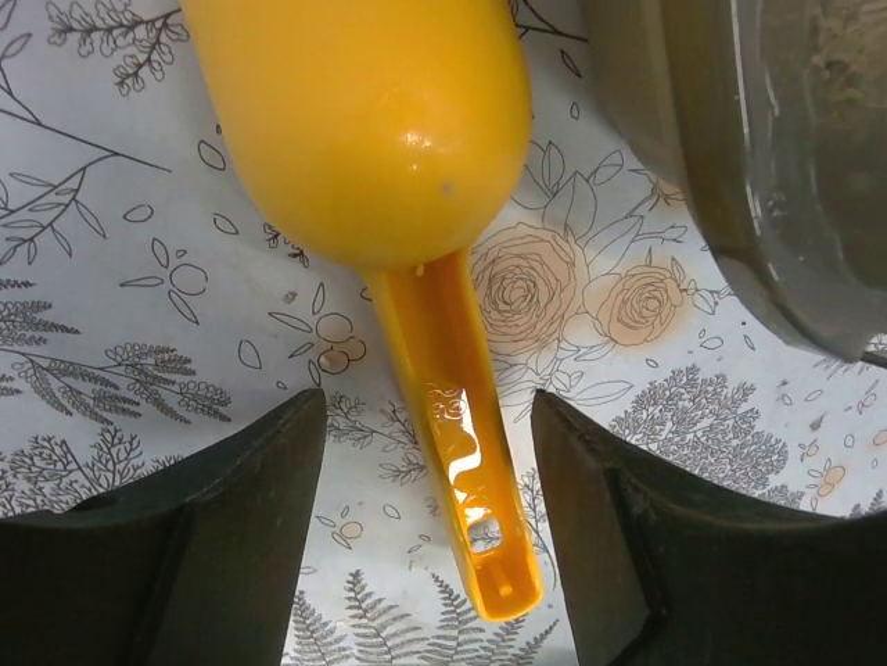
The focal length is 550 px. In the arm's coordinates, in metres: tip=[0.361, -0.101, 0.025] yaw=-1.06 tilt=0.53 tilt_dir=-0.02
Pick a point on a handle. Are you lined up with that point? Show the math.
Handle: pixel (426, 304)
Going straight down, the gripper lands at: (427, 403)
Offset right in the picture ~ -0.002 m
Offset up in the picture ~ 0.031 m
Picture right, in the arm's axes = (cos(yaw), sin(yaw)) = (cos(-1.06), sin(-1.06)) = (0.489, -0.872)
Picture up, in the arm's axes = (-sin(yaw), cos(yaw)) = (0.872, 0.489)
Move = offset right * picture right + offset up * picture up = -0.002 * (0.489, -0.872) + 0.031 * (0.872, 0.489) = (0.026, 0.017) m
Goal = tip + move = (0.361, -0.101) + (0.026, 0.017) = (0.387, -0.084) m
Distance to move = sqrt(0.026**2 + 0.017**2) = 0.031 m
Lined up (within 0.02 m)? 0.031 >= 0.02, so no
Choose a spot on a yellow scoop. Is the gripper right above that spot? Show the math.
Yellow scoop: pixel (374, 117)
Going straight down, the gripper lands at: (427, 403)
Offset right in the picture ~ -0.018 m
Offset up in the picture ~ 0.074 m
Picture right, in the arm's axes = (cos(yaw), sin(yaw)) = (cos(-1.06), sin(-1.06)) = (0.489, -0.872)
Picture up, in the arm's axes = (-sin(yaw), cos(yaw)) = (0.872, 0.489)
Move = offset right * picture right + offset up * picture up = -0.018 * (0.489, -0.872) + 0.074 * (0.872, 0.489) = (0.056, 0.052) m
Goal = tip + move = (0.361, -0.101) + (0.056, 0.052) = (0.417, -0.049) m
Distance to move = sqrt(0.056**2 + 0.052**2) = 0.076 m
Lined up (within 0.02 m)? 0.076 >= 0.02, so no
